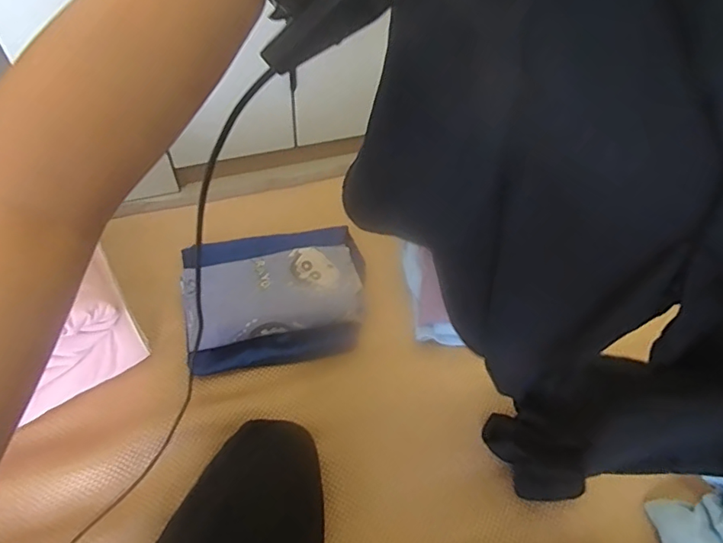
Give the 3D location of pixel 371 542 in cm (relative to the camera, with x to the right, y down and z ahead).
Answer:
(1.4, 38.8, 73.9)

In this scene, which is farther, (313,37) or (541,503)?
(541,503)

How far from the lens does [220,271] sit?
2.973 ft

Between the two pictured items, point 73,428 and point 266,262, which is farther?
point 266,262

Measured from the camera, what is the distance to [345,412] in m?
0.84

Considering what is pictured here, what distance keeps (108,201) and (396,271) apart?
28.25 inches

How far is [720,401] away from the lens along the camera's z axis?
35.6 cm

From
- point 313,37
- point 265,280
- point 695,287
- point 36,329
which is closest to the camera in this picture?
point 36,329

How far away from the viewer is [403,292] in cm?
93.2

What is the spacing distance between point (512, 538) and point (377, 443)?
23.3cm

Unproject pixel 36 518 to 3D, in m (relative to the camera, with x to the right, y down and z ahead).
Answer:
(-0.437, 0.332, 0.693)

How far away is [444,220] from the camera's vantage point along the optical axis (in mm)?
430

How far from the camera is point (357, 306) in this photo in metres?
0.91

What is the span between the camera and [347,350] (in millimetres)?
882

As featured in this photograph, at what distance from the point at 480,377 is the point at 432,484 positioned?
18.8 cm

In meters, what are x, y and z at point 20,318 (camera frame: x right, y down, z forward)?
(-0.154, 0.021, 0.233)

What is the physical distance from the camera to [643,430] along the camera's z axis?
43.8 cm

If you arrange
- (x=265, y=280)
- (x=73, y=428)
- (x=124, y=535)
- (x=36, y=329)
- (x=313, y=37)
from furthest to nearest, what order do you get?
(x=265, y=280)
(x=73, y=428)
(x=124, y=535)
(x=313, y=37)
(x=36, y=329)

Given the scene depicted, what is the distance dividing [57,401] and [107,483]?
146 mm

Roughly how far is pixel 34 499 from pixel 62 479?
0.126 ft

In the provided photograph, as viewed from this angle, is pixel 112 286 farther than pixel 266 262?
No

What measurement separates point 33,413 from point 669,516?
3.050 feet

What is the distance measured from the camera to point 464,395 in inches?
33.26
